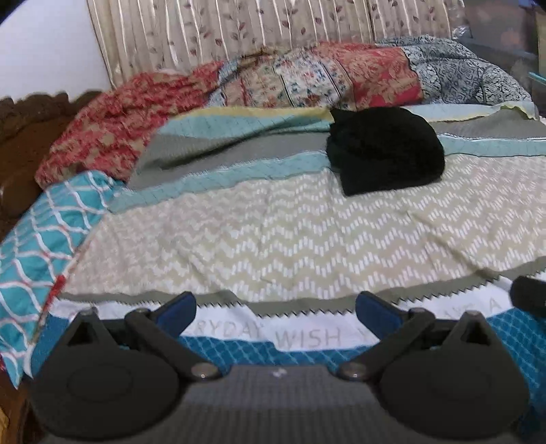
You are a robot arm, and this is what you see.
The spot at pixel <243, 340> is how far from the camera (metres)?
0.25
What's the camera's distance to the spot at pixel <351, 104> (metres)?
0.63
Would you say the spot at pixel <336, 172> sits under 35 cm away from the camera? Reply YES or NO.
NO
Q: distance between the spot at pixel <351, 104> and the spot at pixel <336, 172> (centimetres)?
32
